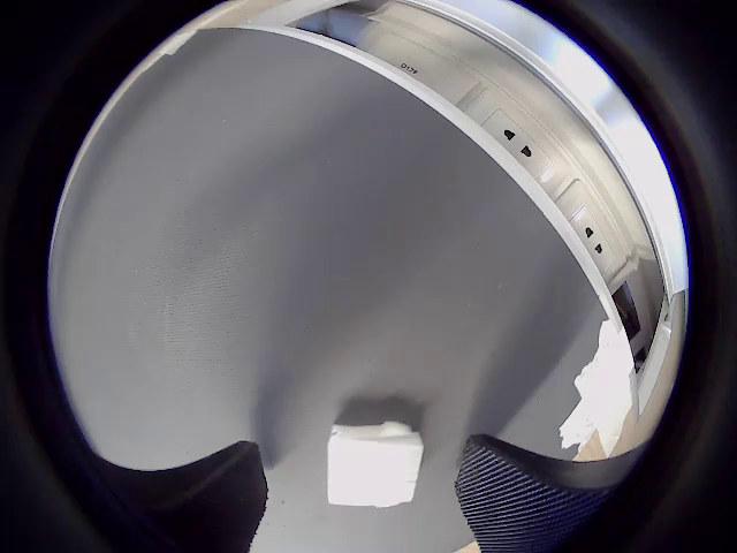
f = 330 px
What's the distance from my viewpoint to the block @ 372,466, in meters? 0.071 m
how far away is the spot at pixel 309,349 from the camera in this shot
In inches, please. 3.2 in
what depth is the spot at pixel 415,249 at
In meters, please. 0.083 m
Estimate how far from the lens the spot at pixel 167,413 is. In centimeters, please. 7.9 cm
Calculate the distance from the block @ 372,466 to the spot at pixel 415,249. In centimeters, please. 5.8 cm
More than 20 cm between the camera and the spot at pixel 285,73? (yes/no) No
